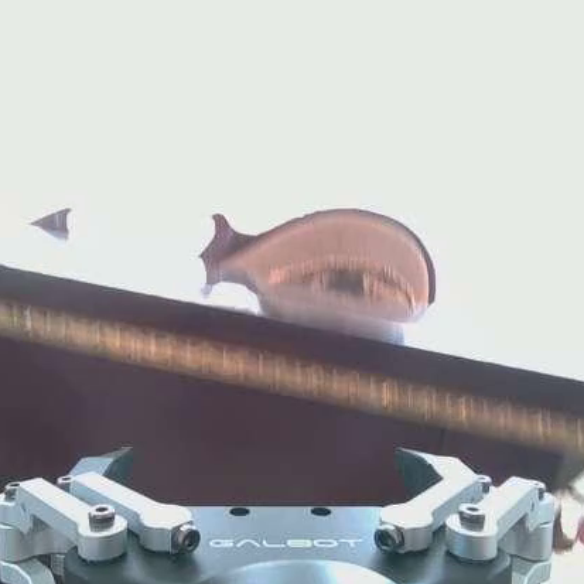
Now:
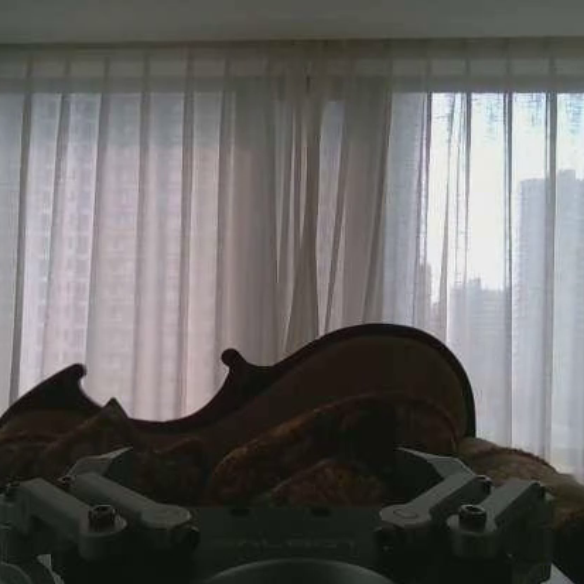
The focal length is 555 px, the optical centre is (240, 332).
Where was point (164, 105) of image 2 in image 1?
out of view
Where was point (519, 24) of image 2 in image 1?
out of view
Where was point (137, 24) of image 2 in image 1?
out of view
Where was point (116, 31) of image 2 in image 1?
out of view
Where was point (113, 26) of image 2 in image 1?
out of view
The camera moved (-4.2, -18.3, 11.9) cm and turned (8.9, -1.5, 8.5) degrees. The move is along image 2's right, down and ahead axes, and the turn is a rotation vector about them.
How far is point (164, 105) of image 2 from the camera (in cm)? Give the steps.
In image 1: out of view, so can't triangulate
Estimated depth ≈ 250.9 cm
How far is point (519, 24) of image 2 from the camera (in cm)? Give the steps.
In image 1: out of view, so can't triangulate
Estimated depth ≈ 208.9 cm
